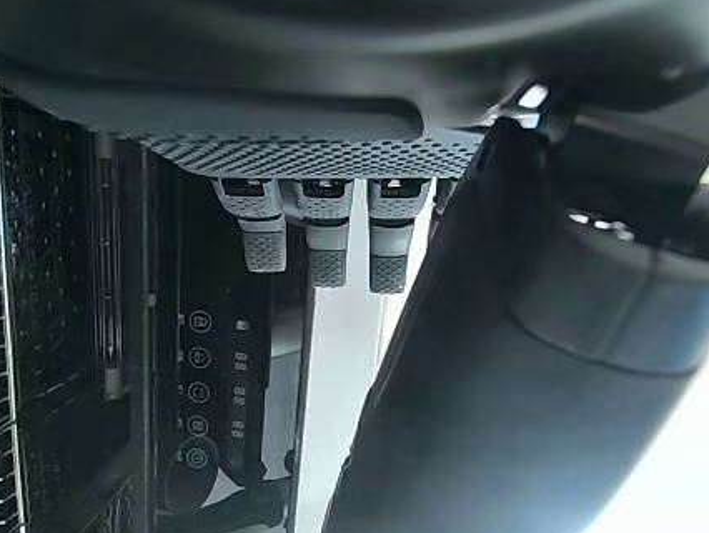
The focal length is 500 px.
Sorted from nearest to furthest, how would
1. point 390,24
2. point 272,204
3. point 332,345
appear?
1. point 390,24
2. point 272,204
3. point 332,345

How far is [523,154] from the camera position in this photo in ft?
0.18

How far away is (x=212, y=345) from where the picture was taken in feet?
1.07

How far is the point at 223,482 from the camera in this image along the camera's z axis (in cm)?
34.0

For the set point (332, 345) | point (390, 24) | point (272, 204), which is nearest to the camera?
point (390, 24)

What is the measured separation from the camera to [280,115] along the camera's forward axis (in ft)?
0.20

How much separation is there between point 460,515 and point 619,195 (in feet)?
0.15

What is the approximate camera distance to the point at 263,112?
60 mm

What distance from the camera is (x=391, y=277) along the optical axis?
19.3cm

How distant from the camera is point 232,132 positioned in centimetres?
6.6

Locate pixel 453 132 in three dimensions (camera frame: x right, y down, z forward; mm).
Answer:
(18, -24, 91)

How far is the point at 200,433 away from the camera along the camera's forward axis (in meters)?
0.34

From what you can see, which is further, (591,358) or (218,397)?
(218,397)

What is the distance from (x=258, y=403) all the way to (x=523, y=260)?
29.7 centimetres

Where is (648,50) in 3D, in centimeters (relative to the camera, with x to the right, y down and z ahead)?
(2.9, -2.1, 5.0)

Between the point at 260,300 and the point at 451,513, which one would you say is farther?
the point at 260,300

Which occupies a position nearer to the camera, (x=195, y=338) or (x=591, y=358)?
(x=591, y=358)

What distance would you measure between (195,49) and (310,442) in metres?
0.30

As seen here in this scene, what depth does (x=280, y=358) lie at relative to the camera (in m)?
0.32

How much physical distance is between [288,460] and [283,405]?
0.120 ft

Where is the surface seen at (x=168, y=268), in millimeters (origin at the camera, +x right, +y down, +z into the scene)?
(-119, 2, 323)

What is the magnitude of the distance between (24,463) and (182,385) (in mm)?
139

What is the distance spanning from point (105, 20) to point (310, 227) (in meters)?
0.13
